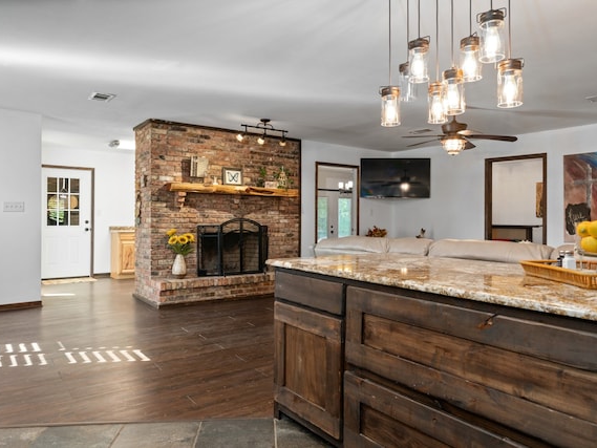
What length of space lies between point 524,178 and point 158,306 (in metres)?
7.45

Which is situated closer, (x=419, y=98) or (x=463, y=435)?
(x=463, y=435)

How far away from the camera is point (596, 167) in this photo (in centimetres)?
591

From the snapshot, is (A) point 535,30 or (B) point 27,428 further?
(A) point 535,30

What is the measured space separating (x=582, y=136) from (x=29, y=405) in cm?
686

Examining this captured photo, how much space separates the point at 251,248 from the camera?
259 inches

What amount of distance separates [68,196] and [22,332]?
169 inches

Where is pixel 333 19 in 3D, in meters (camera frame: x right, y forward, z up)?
(0.22, 2.86, 1.32)

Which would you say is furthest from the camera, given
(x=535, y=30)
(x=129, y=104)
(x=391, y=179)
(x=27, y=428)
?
(x=391, y=179)

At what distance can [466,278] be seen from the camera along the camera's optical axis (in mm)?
1722

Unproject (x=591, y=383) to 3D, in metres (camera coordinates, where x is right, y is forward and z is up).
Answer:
(0.77, 1.15, -0.42)

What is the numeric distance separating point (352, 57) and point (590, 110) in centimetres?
347

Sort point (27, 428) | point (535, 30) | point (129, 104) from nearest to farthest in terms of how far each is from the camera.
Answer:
point (27, 428), point (535, 30), point (129, 104)

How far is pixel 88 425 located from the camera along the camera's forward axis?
2324 millimetres

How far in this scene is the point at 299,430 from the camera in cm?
227

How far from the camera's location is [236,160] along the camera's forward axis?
6425 millimetres

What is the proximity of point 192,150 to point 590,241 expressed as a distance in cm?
523

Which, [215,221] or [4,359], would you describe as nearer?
[4,359]

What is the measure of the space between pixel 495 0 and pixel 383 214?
6.04 metres

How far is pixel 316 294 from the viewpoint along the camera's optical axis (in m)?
2.09

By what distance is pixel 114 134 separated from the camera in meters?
6.75

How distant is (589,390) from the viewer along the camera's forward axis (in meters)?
1.15

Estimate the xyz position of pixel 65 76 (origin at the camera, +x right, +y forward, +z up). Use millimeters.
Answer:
(-2099, 4029, 1333)
